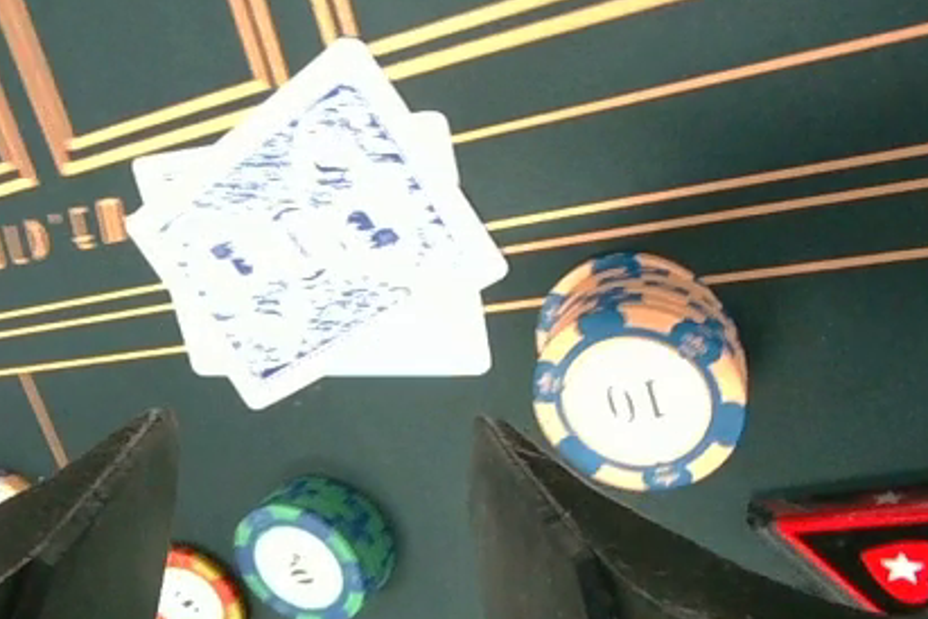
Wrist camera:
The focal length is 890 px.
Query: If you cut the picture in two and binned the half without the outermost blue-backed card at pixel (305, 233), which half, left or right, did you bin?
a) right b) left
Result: a
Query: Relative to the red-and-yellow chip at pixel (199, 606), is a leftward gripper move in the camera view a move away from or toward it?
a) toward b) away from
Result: a
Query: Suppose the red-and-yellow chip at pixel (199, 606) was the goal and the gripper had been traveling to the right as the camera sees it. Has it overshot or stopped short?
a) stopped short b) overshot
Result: b
